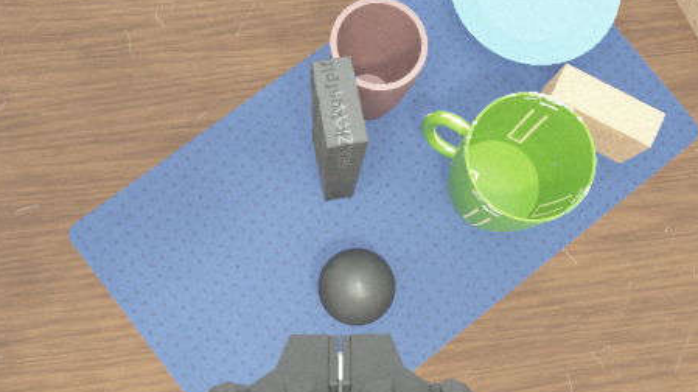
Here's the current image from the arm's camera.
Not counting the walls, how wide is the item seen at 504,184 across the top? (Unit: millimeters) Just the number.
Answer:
84
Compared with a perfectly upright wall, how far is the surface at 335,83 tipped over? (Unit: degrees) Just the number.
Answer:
90
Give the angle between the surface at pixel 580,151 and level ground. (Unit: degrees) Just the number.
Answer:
89
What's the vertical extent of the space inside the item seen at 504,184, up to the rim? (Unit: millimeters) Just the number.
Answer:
80
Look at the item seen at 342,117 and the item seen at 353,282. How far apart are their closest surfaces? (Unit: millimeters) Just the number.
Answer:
44
